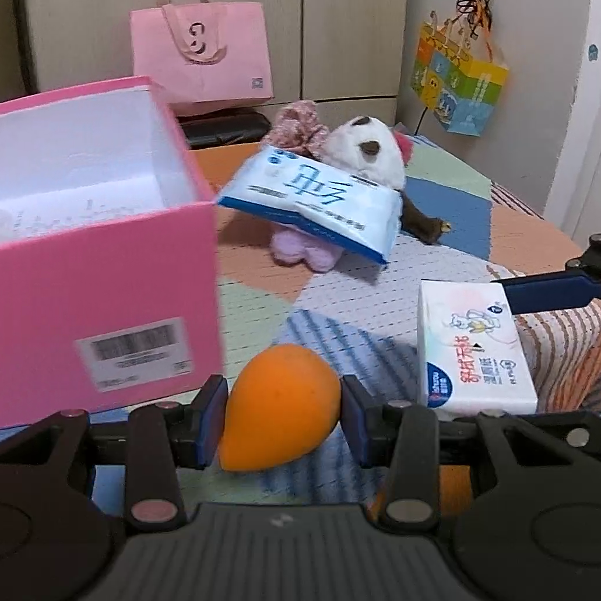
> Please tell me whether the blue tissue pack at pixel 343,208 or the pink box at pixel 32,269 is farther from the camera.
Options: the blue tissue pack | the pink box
the blue tissue pack
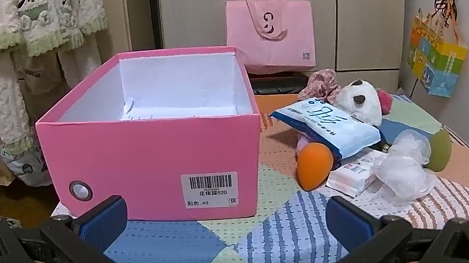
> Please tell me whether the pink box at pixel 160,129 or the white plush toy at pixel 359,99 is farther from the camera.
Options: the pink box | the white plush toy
the white plush toy
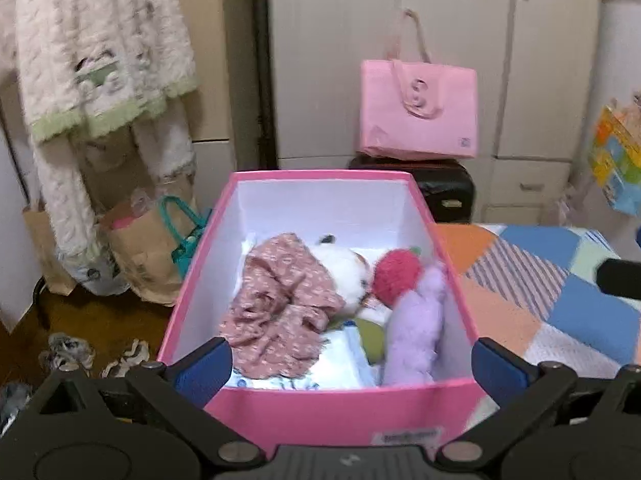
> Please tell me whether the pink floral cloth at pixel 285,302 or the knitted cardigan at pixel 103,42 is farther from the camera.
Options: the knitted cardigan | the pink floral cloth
the knitted cardigan
